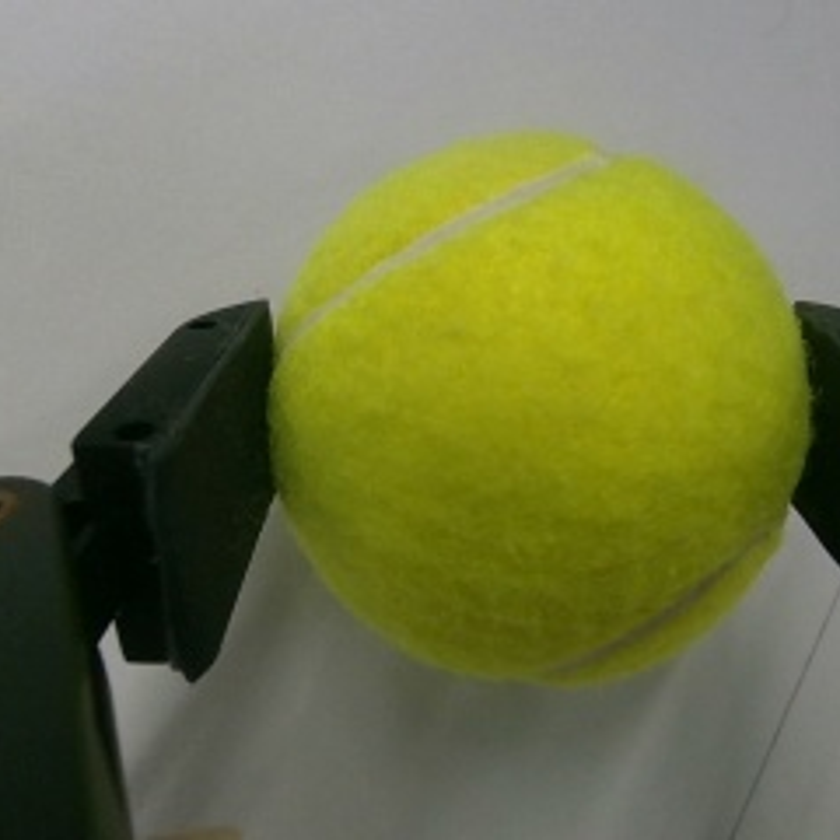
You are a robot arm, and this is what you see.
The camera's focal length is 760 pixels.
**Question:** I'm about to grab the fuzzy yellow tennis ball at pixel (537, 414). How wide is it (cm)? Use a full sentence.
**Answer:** The fuzzy yellow tennis ball at pixel (537, 414) is roughly 6.3 cm across.

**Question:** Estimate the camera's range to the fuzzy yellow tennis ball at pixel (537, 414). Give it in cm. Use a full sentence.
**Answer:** The fuzzy yellow tennis ball at pixel (537, 414) has a depth from the camera of 7.4 cm.

